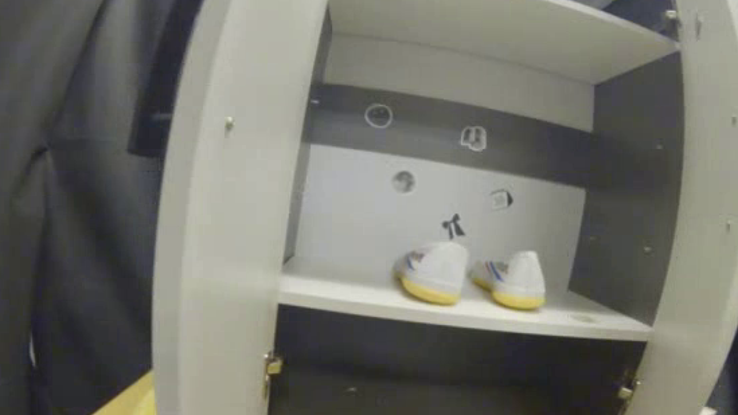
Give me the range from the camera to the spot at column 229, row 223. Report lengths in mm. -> 267
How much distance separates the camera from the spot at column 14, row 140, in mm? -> 772
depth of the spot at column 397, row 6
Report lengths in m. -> 0.607
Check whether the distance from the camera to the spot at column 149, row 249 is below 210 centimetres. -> Yes
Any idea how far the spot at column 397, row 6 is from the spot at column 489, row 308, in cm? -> 52.8
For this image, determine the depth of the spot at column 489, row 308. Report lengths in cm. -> 54.0
